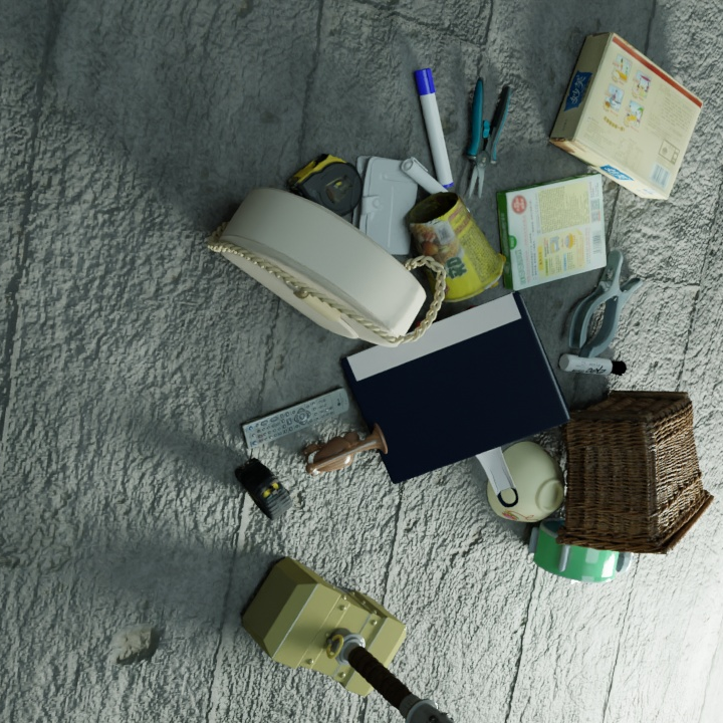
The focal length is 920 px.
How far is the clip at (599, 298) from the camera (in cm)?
134.4
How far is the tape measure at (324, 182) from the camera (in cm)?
104.5
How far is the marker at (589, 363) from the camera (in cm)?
136.2
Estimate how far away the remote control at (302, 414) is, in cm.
110.0
